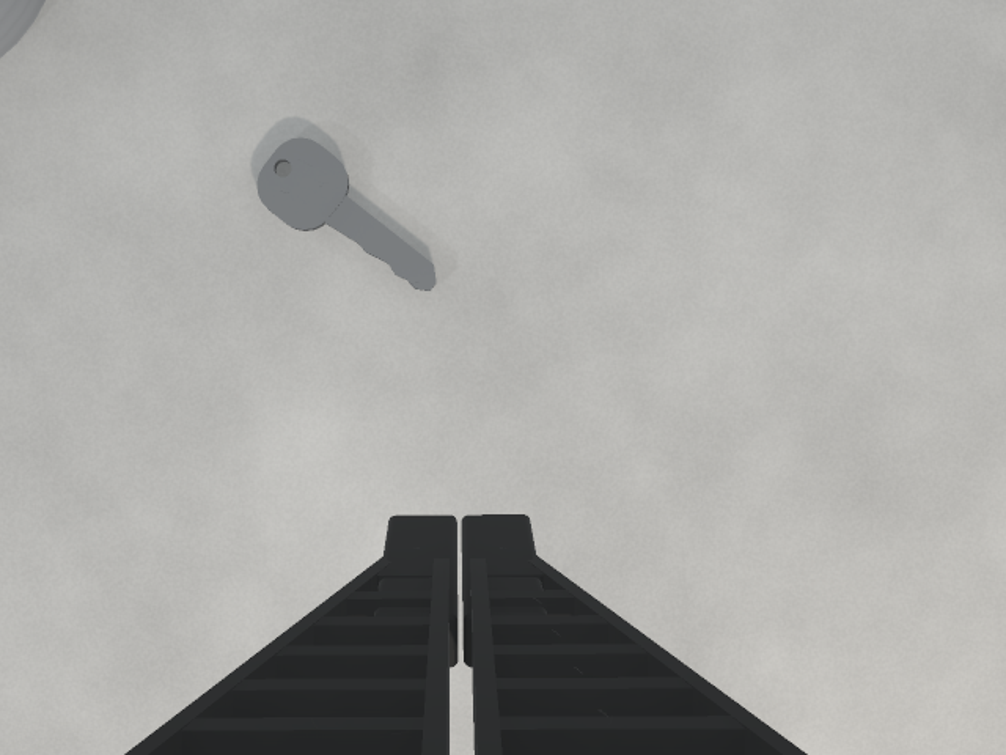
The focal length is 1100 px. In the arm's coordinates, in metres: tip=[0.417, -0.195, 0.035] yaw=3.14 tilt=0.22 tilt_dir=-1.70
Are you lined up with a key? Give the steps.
Key: at (330, 205)
Going straight down, the gripper lands at: (447, 464)
Offset right in the picture ≈ -0.025 m
Offset up in the picture ≈ 0.060 m
Picture right, in the arm's axes = (cos(yaw), sin(yaw)) = (cos(3.14), sin(3.14)) = (-1.000, 0.002)
Picture up, in the arm's axes = (-sin(yaw), cos(yaw)) = (-0.002, -1.000)
Move = offset right × picture right + offset up × picture up = -0.025 × (-1.000, 0.002) + 0.060 × (-0.002, -1.000) = (0.025, -0.060) m
Target = tip + move = (0.417, -0.195) + (0.025, -0.060) = (0.442, -0.255) m
Distance to move = √(0.025² + (-0.060)²) = 0.065 m
Lined up (within 0.02 m)? 0.065 ≥ 0.02, so no
